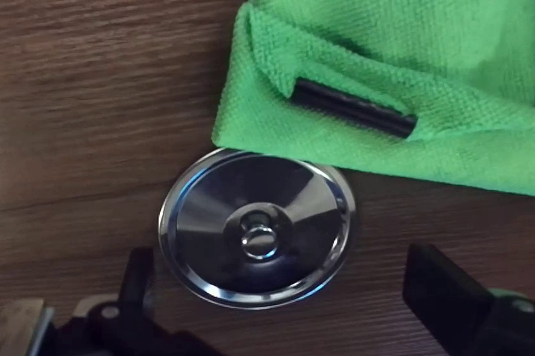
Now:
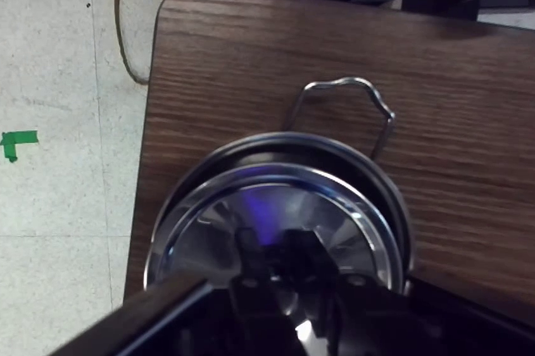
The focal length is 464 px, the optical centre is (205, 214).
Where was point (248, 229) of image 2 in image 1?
moved
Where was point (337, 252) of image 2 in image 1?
moved
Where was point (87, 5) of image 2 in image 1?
out of view
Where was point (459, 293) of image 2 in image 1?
on the gripper
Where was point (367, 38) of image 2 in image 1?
out of view
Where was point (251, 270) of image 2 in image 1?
on the gripper
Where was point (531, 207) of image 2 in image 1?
out of view
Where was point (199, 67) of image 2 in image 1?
out of view
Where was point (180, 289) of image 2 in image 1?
on the gripper
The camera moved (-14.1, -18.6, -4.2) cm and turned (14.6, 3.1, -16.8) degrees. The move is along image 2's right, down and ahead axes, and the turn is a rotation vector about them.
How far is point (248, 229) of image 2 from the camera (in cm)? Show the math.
In image 1: it moved, so can't triangulate
Estimated depth ≈ 16.8 cm
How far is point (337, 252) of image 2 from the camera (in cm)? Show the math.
In image 1: it moved, so can't triangulate
Estimated depth ≈ 16.3 cm
